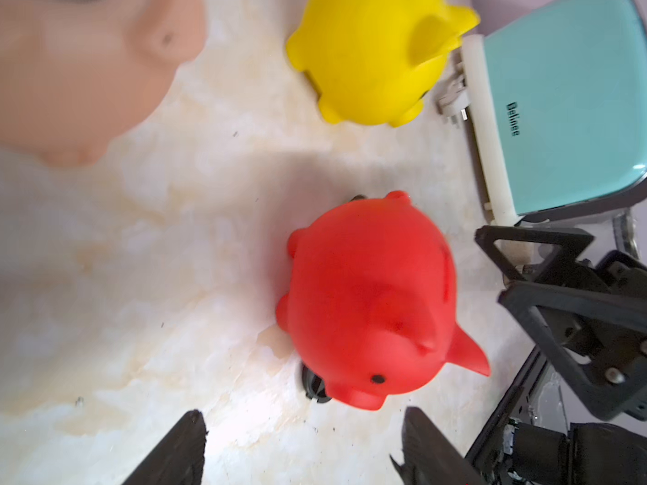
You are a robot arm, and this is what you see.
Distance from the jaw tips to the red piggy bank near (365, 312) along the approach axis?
2.3 inches

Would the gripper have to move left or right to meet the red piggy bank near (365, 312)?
right

